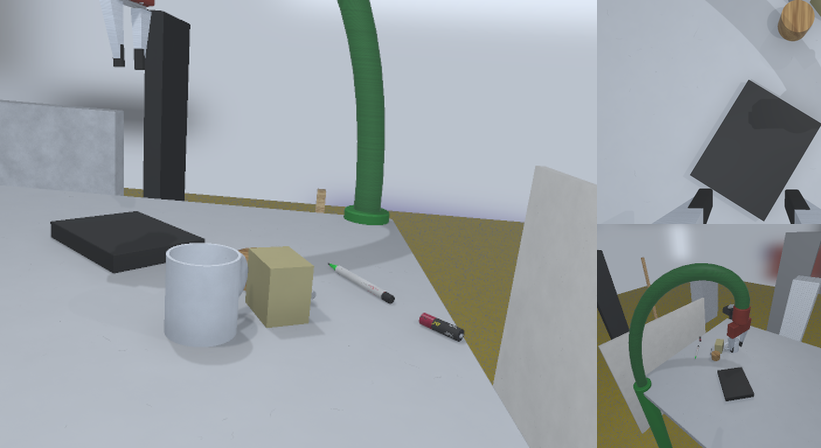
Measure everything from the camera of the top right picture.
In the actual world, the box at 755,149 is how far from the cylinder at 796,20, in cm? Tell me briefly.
Roughly 22.1 cm in a straight line.

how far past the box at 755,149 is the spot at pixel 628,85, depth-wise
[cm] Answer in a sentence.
That's about 6.4 cm.

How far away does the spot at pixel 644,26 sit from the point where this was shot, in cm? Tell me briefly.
Around 43.5 cm.

